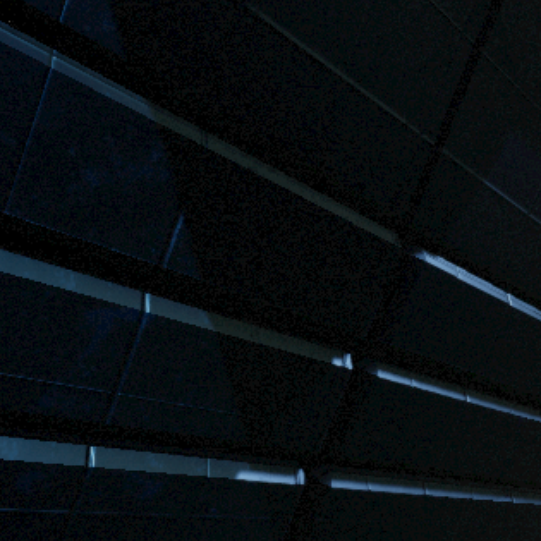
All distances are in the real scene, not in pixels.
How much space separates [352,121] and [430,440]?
2.69 metres

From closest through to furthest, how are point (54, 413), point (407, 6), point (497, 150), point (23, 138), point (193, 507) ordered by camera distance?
1. point (23, 138)
2. point (54, 413)
3. point (193, 507)
4. point (407, 6)
5. point (497, 150)

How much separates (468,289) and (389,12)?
2.04m

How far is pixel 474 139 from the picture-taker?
430cm

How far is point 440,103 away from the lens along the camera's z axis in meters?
4.08

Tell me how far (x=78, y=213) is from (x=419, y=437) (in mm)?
3149

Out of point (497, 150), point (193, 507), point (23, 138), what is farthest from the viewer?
point (497, 150)

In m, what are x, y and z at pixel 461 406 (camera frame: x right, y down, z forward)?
(1.71, 1.21, 4.61)

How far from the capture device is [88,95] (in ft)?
9.42

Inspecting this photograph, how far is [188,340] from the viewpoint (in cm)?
332

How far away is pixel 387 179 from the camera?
13.1 feet

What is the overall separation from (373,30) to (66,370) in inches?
109

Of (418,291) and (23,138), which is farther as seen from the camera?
(418,291)

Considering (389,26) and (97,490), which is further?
(389,26)

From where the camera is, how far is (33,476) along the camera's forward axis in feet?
10.1

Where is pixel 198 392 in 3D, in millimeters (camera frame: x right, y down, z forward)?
(-429, 767, 3414)

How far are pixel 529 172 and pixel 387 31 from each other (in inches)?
73.2

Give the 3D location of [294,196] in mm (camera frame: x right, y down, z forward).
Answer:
(168, -423, 3449)

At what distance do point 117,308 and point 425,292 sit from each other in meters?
2.23

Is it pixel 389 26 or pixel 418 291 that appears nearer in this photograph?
pixel 389 26

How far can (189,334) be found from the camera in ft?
10.9

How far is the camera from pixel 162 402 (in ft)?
10.9

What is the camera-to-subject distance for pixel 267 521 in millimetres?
3865
